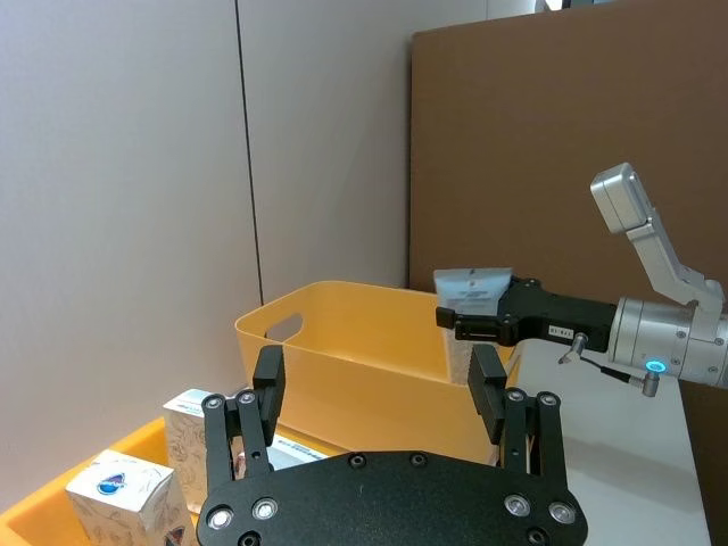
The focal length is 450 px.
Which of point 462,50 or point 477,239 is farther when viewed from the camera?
point 477,239

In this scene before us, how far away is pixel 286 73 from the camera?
1.907ft

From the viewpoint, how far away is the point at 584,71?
70.3 centimetres

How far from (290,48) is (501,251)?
1.706ft

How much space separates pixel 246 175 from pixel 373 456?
0.471m

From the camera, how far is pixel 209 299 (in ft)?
1.716

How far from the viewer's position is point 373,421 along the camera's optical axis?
430 mm

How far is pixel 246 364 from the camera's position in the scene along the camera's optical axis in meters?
0.498

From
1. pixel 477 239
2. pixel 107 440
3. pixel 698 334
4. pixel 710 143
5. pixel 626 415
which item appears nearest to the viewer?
pixel 698 334

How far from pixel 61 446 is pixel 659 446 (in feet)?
1.966

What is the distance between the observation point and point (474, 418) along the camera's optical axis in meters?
0.379

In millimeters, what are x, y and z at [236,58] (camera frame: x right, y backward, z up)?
(-145, -506, 246)

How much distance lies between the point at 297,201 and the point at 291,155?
6.6 centimetres

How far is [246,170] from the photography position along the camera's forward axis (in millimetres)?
546

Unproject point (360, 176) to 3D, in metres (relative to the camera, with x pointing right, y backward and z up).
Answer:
(-0.005, -0.776, 0.170)

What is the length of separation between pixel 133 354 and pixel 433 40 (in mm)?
723

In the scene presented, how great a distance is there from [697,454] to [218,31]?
95.8cm

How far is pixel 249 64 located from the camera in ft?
1.724

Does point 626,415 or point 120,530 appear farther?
point 626,415

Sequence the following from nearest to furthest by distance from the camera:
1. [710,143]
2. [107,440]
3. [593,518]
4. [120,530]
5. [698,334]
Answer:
1. [120,530]
2. [698,334]
3. [593,518]
4. [107,440]
5. [710,143]

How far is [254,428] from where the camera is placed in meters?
0.151

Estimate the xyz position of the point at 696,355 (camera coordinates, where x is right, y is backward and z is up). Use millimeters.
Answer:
(251, -333, -61)

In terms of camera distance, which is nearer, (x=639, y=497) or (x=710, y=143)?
(x=639, y=497)
